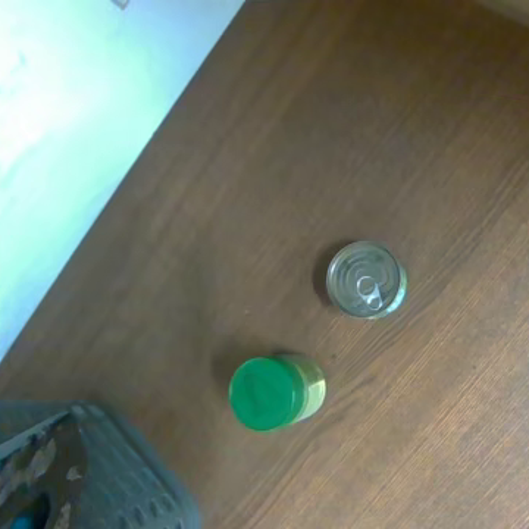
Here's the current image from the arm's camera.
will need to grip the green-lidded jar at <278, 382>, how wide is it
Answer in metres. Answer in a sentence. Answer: The green-lidded jar at <278, 382> is approximately 0.061m in width.
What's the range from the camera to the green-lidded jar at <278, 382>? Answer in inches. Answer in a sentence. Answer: The green-lidded jar at <278, 382> is at a depth of 16.7in.
